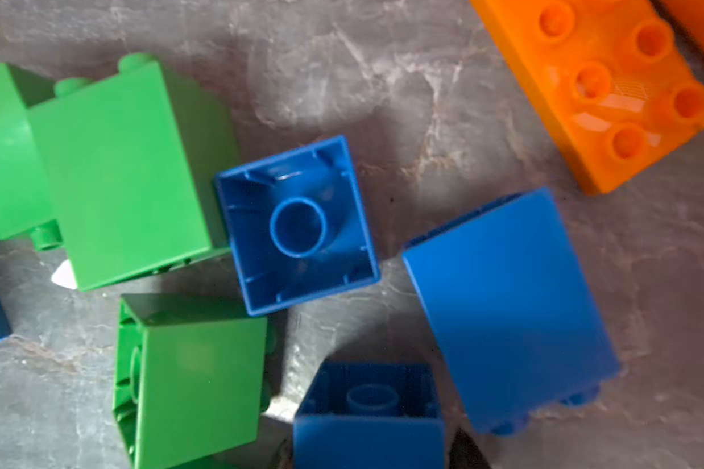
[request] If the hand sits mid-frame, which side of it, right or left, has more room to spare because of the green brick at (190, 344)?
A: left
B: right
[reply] B
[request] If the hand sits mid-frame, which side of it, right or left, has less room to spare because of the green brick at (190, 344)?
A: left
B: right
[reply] A
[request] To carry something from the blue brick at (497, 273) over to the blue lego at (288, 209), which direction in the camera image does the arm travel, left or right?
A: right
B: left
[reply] B
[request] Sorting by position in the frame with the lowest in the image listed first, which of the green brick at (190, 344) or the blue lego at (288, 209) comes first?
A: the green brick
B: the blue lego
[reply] A
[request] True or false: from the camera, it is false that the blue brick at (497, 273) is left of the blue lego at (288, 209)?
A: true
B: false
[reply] A
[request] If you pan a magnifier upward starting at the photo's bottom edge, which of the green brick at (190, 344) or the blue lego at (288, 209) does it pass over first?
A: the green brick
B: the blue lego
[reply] A
